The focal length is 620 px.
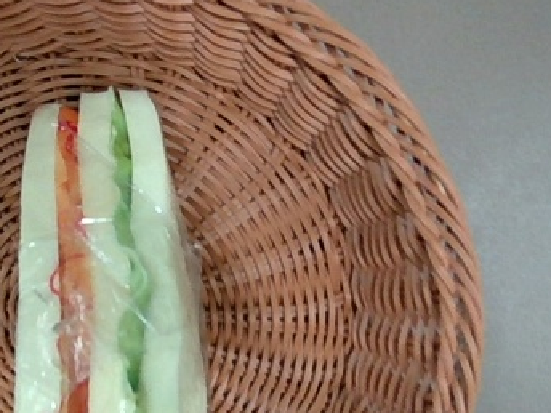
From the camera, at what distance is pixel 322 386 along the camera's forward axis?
0.873 feet

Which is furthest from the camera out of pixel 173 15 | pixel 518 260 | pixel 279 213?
pixel 518 260

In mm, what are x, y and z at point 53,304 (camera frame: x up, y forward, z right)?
(-28, 170, -63)

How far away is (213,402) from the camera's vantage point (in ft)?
0.858

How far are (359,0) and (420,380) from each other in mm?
152

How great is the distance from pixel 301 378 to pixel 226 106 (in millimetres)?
119

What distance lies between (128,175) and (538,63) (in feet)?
0.581

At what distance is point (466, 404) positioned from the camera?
22.3 centimetres

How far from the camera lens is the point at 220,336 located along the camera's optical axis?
0.847ft

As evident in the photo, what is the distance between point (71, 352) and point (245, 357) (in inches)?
4.26

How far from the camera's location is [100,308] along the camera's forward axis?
0.172 m

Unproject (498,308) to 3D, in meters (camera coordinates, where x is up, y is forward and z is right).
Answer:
(-0.045, 0.279, 0.097)

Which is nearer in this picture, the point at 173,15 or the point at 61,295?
the point at 61,295

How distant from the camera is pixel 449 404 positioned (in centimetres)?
22.1

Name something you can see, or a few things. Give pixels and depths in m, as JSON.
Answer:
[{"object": "sandwich", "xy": [103, 322], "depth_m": 0.170}, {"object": "basket", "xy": [343, 165], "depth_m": 0.237}]

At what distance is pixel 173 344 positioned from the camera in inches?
6.84

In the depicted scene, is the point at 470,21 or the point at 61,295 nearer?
the point at 61,295

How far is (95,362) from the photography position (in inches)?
6.44
